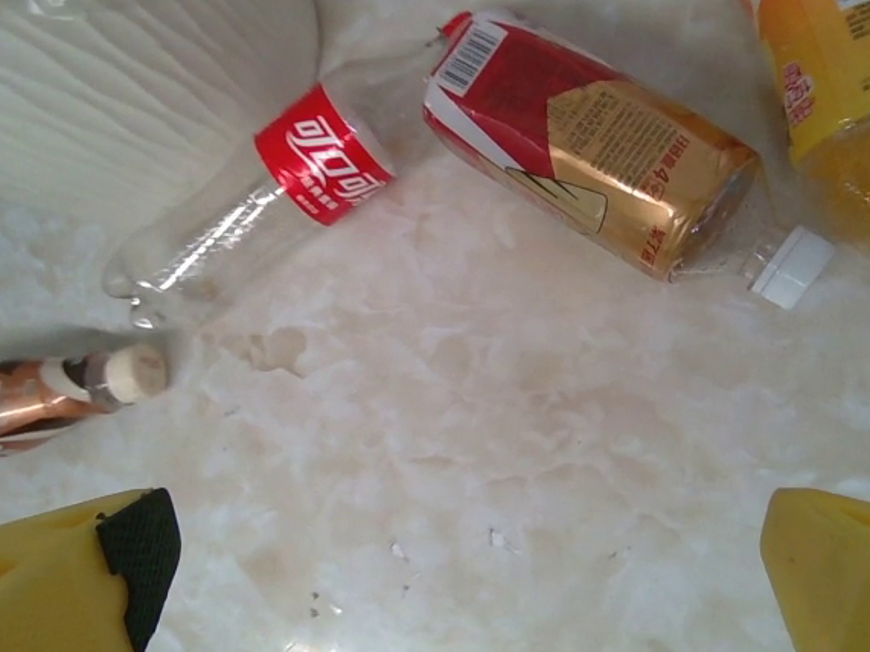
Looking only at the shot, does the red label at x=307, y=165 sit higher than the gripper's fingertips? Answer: yes
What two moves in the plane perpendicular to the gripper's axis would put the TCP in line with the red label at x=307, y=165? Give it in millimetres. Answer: left: 77 millimetres, up: 1 millimetre
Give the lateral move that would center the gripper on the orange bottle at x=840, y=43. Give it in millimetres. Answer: right: 139 millimetres
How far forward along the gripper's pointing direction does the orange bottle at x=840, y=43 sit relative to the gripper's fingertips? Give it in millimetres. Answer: 170 millimetres
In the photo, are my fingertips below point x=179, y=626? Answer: no
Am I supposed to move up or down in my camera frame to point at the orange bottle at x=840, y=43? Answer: up
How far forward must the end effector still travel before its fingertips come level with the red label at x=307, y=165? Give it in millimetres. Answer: 221 millimetres
